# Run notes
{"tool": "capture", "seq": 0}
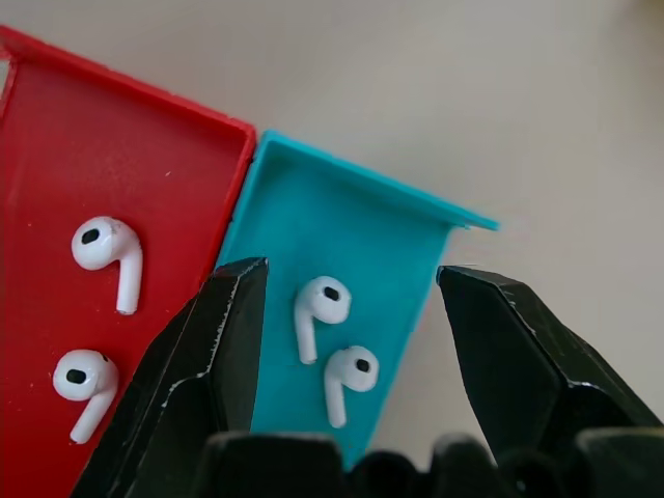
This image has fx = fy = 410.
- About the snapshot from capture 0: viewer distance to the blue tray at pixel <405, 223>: 14.4 centimetres
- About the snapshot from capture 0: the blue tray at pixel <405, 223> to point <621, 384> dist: 8.9 centimetres
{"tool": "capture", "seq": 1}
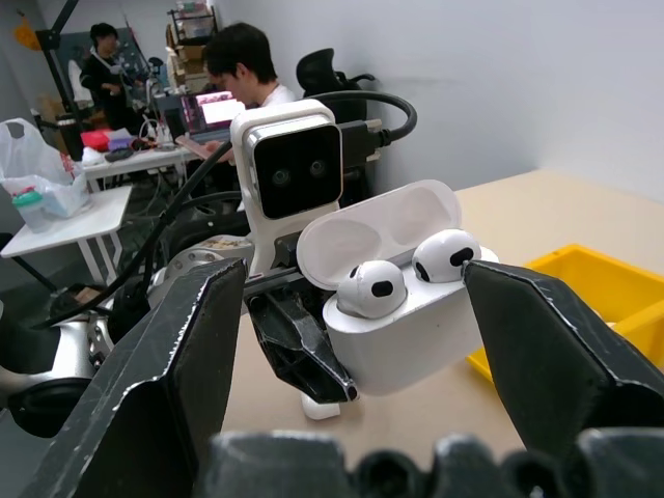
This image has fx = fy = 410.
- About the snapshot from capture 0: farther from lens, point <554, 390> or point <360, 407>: Point <360, 407>
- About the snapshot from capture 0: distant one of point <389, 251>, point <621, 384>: Point <389, 251>
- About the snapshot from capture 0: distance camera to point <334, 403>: 14.0 centimetres
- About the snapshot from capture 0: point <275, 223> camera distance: 13.5 centimetres
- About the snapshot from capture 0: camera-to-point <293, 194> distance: 13.5 centimetres
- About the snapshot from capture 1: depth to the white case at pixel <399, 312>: 11.4 centimetres
